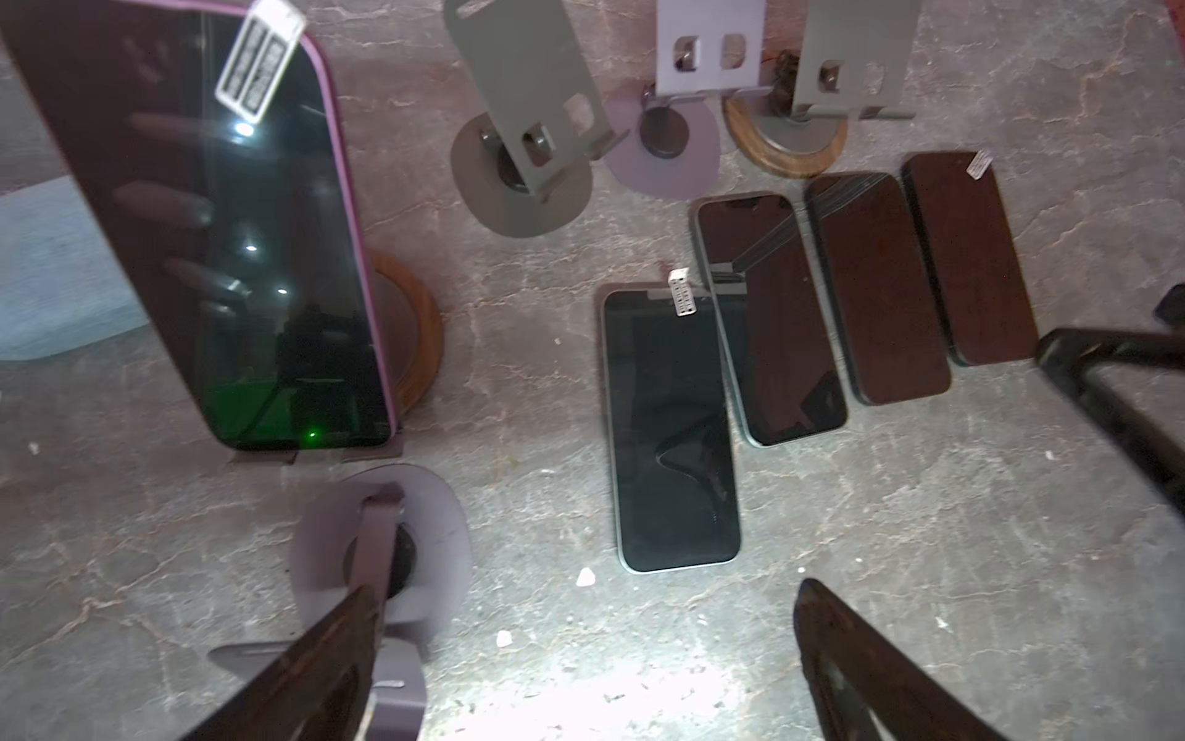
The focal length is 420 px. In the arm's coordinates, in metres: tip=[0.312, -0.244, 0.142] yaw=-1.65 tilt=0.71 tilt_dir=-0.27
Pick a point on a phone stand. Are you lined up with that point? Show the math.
Phone stand: pixel (524, 150)
Where the gripper would land if lowered straight down: (543, 529)
Gap right in the image ≈ -0.017 m
Gap up in the image ≈ 0.166 m
Image right, in the arm's axes = (cos(yaw), sin(yaw)) = (cos(-1.65), sin(-1.65)) = (-0.079, -0.997)
Image up, in the arm's axes = (-sin(yaw), cos(yaw)) = (0.997, -0.079)
Move = gap right · image right + gap up · image up = -0.017 · (-0.079, -0.997) + 0.166 · (0.997, -0.079) = (0.167, 0.004) m
Target = tip + move = (0.312, -0.244) + (0.167, 0.004) = (0.479, -0.240) m
Distance to move = √(0.167² + 0.004²) = 0.167 m
Lined up (within 0.02 m)? 0.167 ≥ 0.02, so no
